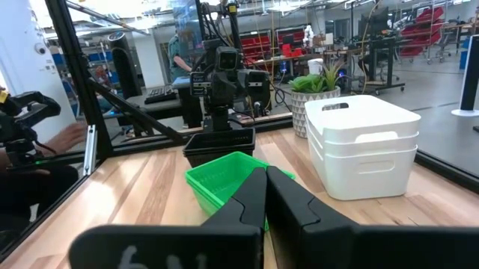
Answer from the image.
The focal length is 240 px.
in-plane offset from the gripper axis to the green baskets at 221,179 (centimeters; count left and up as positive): 5.1, -18.1
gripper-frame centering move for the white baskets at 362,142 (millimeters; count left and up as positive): -165, -78
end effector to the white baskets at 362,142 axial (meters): 0.232
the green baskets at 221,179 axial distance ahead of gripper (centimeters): 30.0
